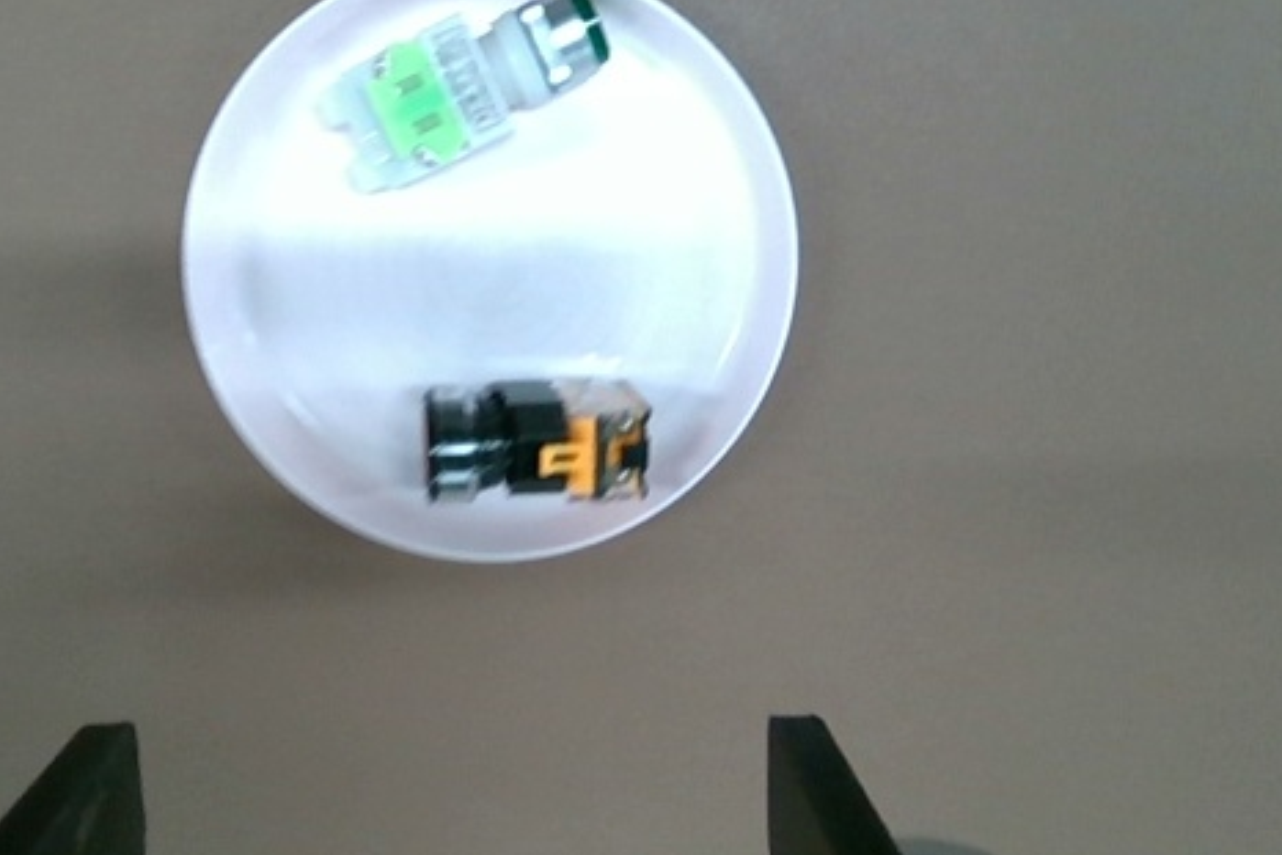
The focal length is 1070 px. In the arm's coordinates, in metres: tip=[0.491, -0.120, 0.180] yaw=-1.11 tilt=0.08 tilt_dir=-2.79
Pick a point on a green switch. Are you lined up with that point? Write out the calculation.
Green switch: at (438, 103)
Going straight down, the gripper lands at: (485, 453)
Offset right in the image ≈ -0.011 m
Offset up in the image ≈ 0.101 m
Image right, in the arm's axes = (cos(yaw), sin(yaw)) = (cos(-1.11), sin(-1.11)) = (0.445, -0.896)
Image up, in the arm's axes = (-sin(yaw), cos(yaw)) = (0.896, 0.445)
Move = offset right × image right + offset up × image up = -0.011 × (0.445, -0.896) + 0.101 × (0.896, 0.445) = (0.086, 0.055) m
Target = tip + move = (0.491, -0.120) + (0.086, 0.055) = (0.577, -0.065) m
Distance to move = √(0.086² + 0.055²) = 0.102 m
Lined up (within 0.02 m)? 0.102 ≥ 0.02, so no
